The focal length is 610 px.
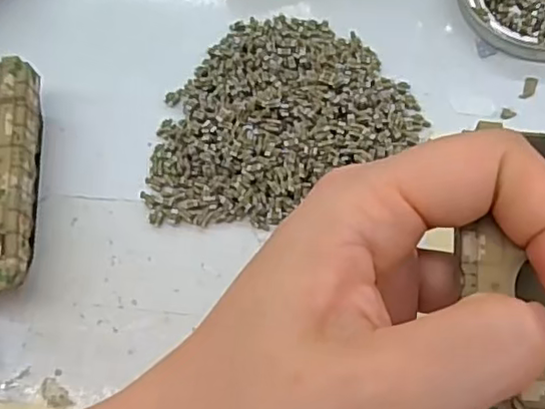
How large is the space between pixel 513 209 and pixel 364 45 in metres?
0.158

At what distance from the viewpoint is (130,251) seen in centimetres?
25.7

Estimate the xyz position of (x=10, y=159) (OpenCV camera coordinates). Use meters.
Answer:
(-0.100, -0.016, 0.251)

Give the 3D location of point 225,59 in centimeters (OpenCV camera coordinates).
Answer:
(-1.9, -6.2, 27.7)

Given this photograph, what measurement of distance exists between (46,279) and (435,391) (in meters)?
0.192

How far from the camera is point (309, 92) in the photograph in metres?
0.268

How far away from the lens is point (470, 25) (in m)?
0.276

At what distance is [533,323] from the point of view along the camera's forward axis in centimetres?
10.9

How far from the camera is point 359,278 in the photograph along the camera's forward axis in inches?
5.21

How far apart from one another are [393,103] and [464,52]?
4.3 centimetres

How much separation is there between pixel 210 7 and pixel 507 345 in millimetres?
236

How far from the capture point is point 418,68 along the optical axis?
27.3 cm

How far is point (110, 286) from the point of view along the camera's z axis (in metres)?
0.252

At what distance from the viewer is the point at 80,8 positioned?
306 millimetres

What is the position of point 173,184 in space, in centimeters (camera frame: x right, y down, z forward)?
(-4.0, -0.7, 26.2)

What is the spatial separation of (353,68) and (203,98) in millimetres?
66

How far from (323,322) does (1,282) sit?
0.516ft

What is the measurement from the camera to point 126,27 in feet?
0.982
